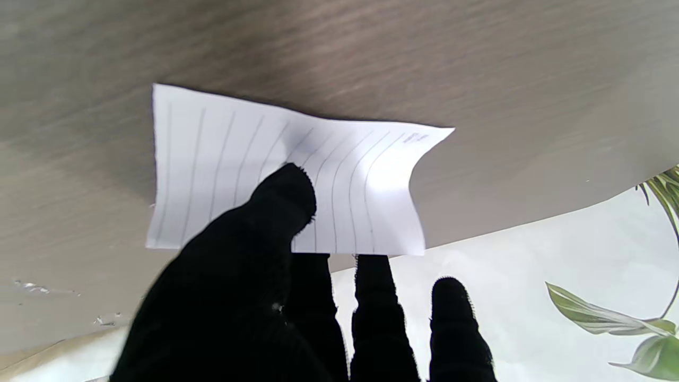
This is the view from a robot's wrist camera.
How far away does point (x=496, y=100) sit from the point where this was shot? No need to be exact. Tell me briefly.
Seen from the camera, point (x=496, y=100) lies at a depth of 11 cm.
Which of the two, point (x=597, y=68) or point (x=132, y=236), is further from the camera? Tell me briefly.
Of point (x=597, y=68) and point (x=132, y=236), the one with the larger depth is point (x=132, y=236).
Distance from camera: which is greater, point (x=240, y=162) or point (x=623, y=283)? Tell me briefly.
Depth comparison of point (x=240, y=162) and point (x=623, y=283): the farther is point (x=623, y=283).
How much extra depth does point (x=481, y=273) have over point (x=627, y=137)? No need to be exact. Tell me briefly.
Compared with point (x=627, y=137), point (x=481, y=273) is farther from the lens by 18 cm.
